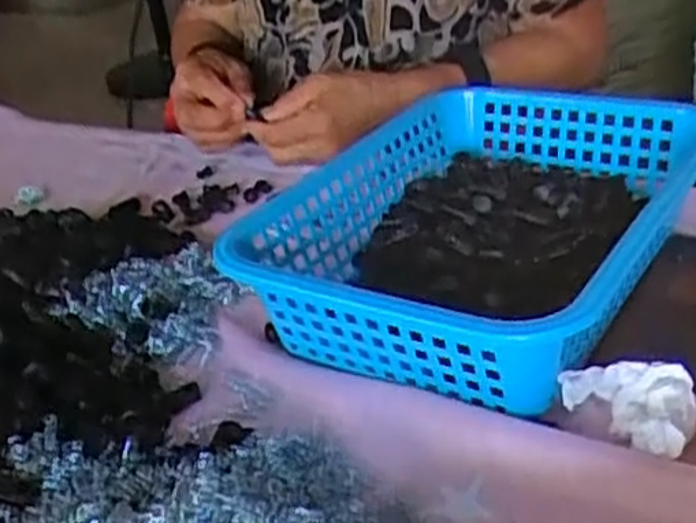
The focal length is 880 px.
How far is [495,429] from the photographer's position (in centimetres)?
43.6

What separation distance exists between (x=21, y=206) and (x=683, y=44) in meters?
1.455

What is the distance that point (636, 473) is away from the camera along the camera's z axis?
1.302 ft

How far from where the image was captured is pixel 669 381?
0.430 metres

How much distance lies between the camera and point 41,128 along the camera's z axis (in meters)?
0.968

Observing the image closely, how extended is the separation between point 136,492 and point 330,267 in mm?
211

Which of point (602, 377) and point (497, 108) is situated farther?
point (497, 108)

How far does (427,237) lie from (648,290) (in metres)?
0.139

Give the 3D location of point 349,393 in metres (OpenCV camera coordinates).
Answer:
(0.001, 0.073, 0.487)

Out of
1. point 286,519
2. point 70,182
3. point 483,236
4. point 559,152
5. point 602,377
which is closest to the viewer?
point 286,519

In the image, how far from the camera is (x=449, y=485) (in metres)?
0.419

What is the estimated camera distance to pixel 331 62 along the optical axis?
0.884m

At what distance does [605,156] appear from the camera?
64.0 cm

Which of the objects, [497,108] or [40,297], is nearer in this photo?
[40,297]

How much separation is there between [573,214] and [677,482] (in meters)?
0.222

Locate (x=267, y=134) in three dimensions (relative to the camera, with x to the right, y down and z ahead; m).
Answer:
(-0.072, -0.112, 0.782)

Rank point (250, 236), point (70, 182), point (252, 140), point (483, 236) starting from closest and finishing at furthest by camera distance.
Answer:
1. point (250, 236)
2. point (483, 236)
3. point (252, 140)
4. point (70, 182)

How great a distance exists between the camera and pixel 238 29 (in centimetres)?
99.5

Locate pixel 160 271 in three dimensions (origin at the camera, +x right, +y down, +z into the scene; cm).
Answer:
(-12.7, 0.7, 59.8)

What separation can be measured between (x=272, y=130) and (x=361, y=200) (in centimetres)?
20.8

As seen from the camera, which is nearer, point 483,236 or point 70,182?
point 483,236

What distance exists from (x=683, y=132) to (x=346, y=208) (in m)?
0.229

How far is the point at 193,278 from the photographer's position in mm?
599
